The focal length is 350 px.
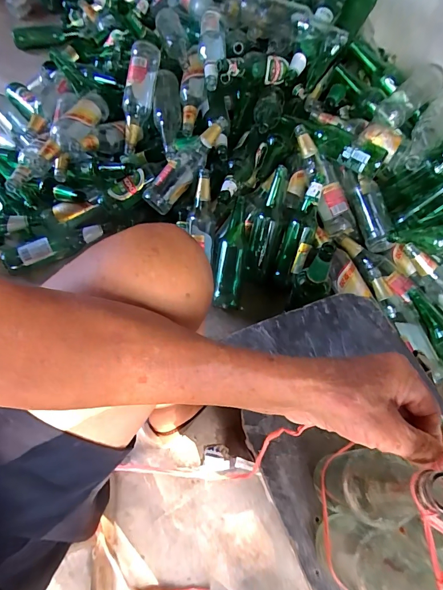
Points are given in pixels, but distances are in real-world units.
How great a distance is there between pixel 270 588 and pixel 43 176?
1.009m

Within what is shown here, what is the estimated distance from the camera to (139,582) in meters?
0.603

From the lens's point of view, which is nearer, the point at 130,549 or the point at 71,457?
the point at 71,457

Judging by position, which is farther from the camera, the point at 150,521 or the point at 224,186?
the point at 224,186

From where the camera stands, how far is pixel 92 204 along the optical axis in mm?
894

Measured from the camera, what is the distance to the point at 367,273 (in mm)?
826

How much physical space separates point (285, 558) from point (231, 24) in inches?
48.68

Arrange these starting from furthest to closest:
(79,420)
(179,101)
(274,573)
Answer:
(179,101)
(274,573)
(79,420)

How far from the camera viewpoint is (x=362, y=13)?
2.950 ft

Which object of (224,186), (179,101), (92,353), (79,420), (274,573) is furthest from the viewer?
(179,101)

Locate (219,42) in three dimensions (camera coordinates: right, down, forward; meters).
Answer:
(-0.006, -0.680, 0.946)

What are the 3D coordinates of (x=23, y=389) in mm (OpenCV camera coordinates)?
(-123, 59, 219)

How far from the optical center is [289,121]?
0.903m

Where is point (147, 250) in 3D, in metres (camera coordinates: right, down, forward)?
(-0.058, -0.035, 0.277)

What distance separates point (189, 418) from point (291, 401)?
0.461 m

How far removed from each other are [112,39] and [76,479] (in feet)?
4.334

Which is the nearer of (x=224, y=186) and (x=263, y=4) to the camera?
(x=224, y=186)

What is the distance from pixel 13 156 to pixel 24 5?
4.247 ft

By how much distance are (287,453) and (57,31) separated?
1.781m

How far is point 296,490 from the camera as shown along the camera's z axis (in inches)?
18.45

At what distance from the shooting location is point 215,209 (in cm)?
89.6

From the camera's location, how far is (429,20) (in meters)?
0.863

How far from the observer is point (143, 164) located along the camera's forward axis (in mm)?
890
